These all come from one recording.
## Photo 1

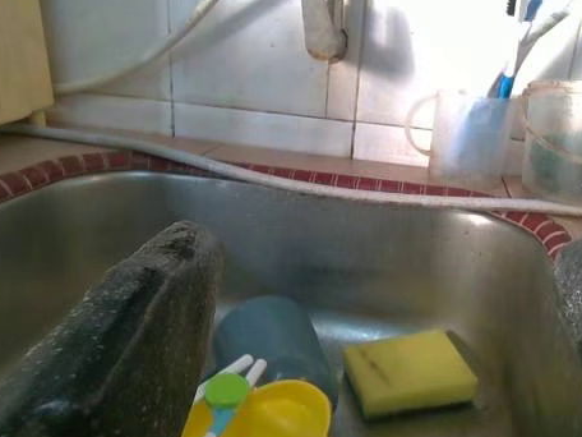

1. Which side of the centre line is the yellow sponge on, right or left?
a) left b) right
b
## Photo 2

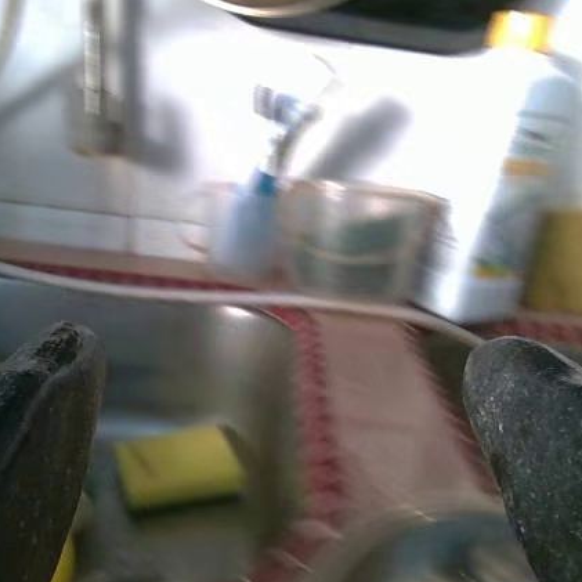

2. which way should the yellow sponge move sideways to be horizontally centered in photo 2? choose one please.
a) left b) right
b
